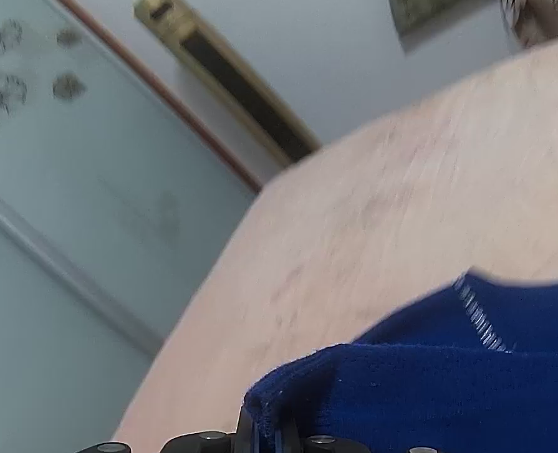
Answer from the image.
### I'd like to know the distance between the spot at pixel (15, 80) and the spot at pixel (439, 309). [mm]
1239 millimeters

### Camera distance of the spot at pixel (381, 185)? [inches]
21.1 inches

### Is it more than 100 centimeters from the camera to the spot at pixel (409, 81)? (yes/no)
Yes

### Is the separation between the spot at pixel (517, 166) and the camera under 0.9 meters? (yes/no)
Yes

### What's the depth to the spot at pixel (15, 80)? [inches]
42.9 inches

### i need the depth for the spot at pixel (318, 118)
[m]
1.506 meters

